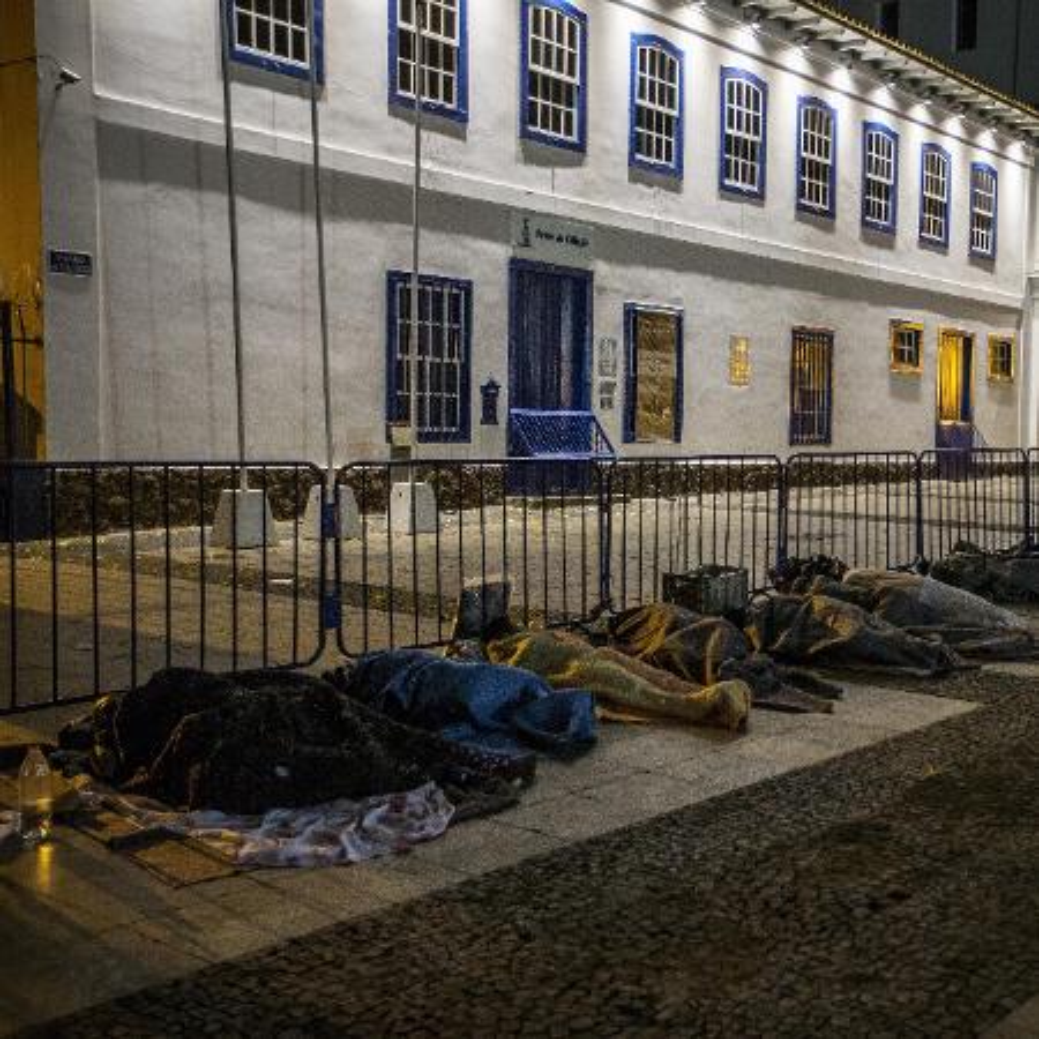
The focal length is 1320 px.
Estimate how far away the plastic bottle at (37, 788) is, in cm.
458.6
